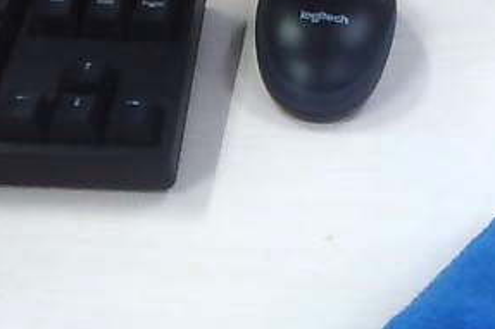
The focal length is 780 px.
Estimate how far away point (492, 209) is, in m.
0.291
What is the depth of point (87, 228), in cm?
27.4
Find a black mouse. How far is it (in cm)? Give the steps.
Position in the image: (323, 40)
Edge pixels: (256, 21), (386, 64)
Size in the image = sqrt((386 - 256)**2 + (64 - 21)**2) = 137 px
True size ~ 5.8 cm
Distance = focal length * true size / size in the image = 780 * 5.8 / 137 = 33.0 cm
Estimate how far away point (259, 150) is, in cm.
31.0
